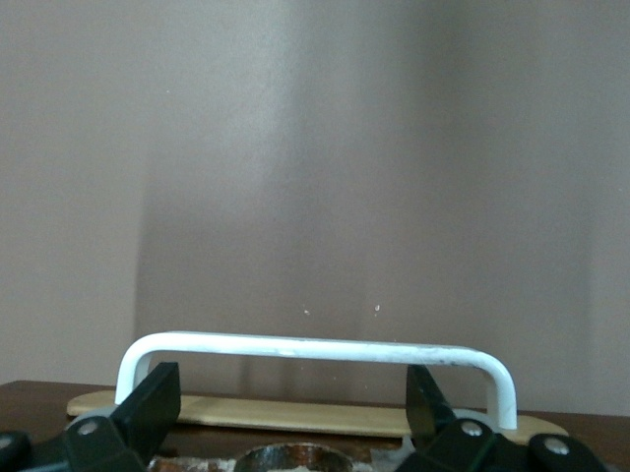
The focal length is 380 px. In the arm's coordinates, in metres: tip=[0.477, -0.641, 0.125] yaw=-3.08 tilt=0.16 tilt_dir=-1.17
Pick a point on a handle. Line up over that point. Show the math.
Handle: at (315, 347)
Going straight down, the gripper lands at: (314, 330)
Offset right in the picture: about 0.010 m
Offset up in the picture: about 0.018 m, after correcting for the viewing angle (in raw pixels, the point is below the landing spot)
Picture right, in the arm's axes = (cos(yaw), sin(yaw)) = (cos(-3.08), sin(-3.08)) = (-0.998, -0.062)
Picture up, in the arm's axes = (-sin(yaw), cos(yaw)) = (0.062, -0.998)
Move = offset right * picture right + offset up * picture up = 0.010 * (-0.998, -0.062) + 0.018 * (0.062, -0.998) = (-0.009, -0.019) m
Goal = tip + move = (0.477, -0.641) + (-0.009, -0.019) = (0.468, -0.660) m
Distance to move = sqrt((-0.009)^2 + (-0.019)^2) = 0.021 m
Already lined up (within 0.02 m)? 0.021 >= 0.02, so no
